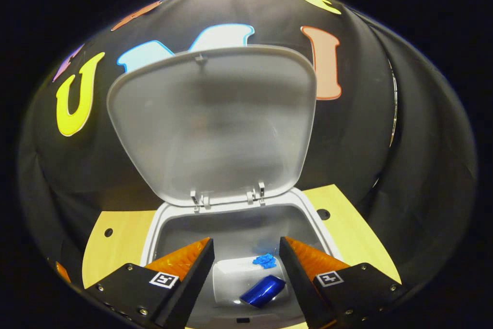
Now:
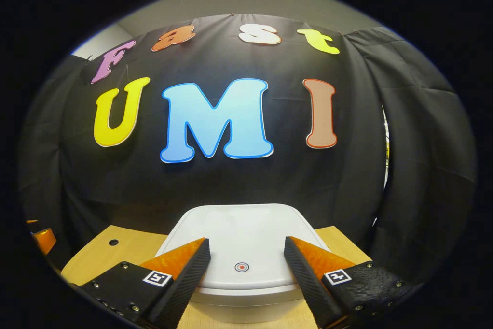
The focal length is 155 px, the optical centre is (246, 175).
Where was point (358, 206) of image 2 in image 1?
[359, 166]
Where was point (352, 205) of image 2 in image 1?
[353, 165]
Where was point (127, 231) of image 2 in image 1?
[118, 214]
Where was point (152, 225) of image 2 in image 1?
[141, 200]
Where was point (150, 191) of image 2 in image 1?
[127, 170]
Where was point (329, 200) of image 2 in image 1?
[329, 159]
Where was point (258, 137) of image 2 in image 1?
hidden
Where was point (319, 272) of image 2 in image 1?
on the gripper
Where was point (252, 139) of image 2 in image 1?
hidden
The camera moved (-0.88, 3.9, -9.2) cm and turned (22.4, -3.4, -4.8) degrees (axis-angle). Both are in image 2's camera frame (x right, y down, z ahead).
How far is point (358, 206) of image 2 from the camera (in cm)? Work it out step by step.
Match in image 1: (359, 166)
Lens distortion: too large to triangulate
Depth ≈ 55.7 cm
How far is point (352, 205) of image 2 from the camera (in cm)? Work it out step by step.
Match in image 1: (353, 165)
Lens distortion: too large to triangulate
Depth ≈ 56.5 cm
